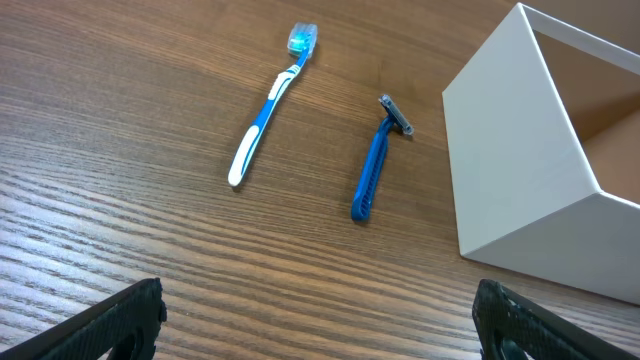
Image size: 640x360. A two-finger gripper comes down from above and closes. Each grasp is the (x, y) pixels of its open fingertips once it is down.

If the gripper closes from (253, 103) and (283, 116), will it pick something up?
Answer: Yes

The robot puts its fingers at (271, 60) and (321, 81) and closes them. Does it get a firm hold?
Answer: Yes

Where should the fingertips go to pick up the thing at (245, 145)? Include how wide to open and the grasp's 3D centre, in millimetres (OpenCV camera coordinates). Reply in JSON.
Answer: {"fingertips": [[258, 87], [295, 101]], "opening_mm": 32, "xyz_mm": [-35, -71, 267]}

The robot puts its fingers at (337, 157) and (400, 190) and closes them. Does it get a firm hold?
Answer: Yes

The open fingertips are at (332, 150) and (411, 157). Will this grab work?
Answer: Yes

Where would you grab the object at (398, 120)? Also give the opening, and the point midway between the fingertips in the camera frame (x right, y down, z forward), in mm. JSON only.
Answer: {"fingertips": [[351, 150], [392, 177]], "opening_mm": 39, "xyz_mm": [41, -14, 259]}

